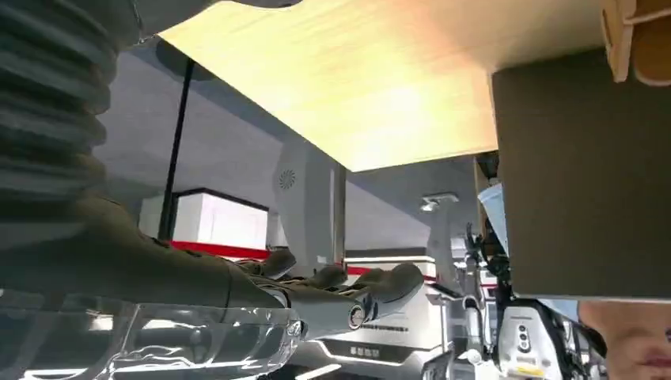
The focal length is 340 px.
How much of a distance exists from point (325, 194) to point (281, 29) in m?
1.274

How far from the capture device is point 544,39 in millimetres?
322

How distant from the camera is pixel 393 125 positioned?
502 millimetres

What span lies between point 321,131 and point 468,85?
0.219 meters

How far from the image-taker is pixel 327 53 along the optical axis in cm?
35.9

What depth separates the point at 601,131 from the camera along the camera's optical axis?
0.272 m

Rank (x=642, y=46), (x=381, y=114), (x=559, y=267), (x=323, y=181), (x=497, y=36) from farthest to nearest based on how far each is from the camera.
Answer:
(x=323, y=181) > (x=381, y=114) > (x=497, y=36) > (x=559, y=267) > (x=642, y=46)

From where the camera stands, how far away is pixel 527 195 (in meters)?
0.267

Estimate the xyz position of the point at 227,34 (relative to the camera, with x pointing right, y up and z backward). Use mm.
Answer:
(-106, 155, -334)

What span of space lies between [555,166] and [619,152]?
0.141 feet

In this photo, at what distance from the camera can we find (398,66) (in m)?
0.376

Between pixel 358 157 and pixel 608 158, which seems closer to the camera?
pixel 608 158

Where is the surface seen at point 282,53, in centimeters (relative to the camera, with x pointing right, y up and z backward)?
(-5.6, 14.6, -35.9)

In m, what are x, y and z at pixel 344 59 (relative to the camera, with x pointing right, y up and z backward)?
(0.009, 0.143, -0.367)

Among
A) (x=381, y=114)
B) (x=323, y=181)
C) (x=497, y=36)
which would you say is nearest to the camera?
(x=497, y=36)

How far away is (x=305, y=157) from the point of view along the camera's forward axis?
1.532m

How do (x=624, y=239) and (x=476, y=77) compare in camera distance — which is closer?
(x=624, y=239)

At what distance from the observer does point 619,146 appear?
0.260 m

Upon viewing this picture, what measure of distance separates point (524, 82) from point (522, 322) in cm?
182.7

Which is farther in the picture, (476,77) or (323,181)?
(323,181)

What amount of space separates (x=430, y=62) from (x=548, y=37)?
0.361ft

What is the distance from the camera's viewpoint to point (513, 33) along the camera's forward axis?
12.63 inches

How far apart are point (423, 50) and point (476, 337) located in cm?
209.6
